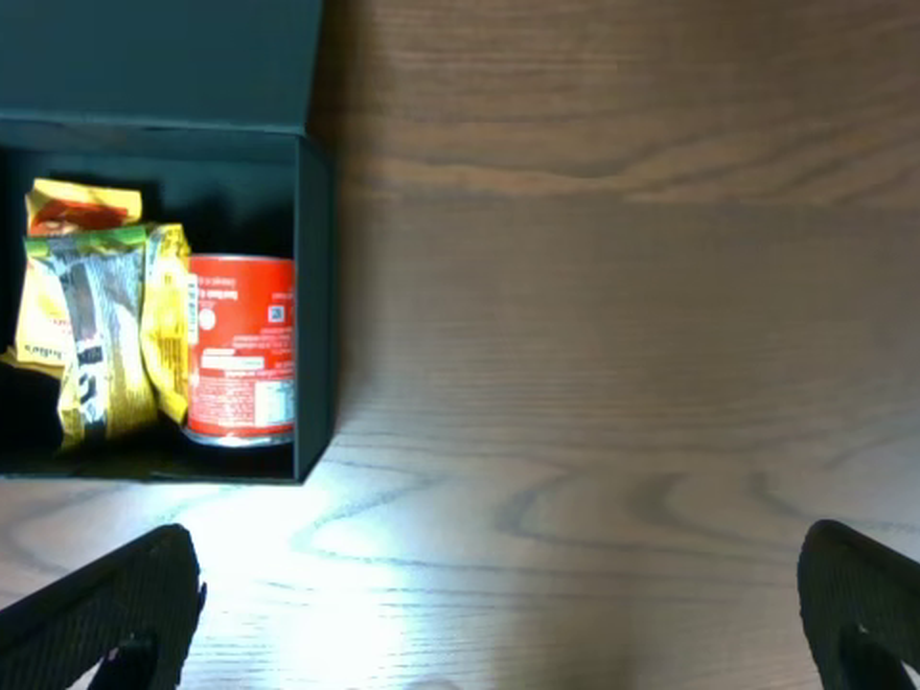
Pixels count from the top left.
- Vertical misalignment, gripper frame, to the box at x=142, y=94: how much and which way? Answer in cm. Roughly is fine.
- Up by 6 cm.
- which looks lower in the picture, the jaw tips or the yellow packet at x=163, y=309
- The jaw tips.
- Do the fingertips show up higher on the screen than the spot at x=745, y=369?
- No.
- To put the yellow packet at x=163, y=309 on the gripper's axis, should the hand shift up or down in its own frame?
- Down.
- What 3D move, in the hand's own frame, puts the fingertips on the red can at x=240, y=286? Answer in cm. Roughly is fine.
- Left by 13 cm / down by 4 cm / forward by 24 cm.
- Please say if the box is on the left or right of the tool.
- Left.
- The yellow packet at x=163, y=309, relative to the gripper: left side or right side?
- Left.
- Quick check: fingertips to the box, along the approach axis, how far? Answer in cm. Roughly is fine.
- About 25 cm.
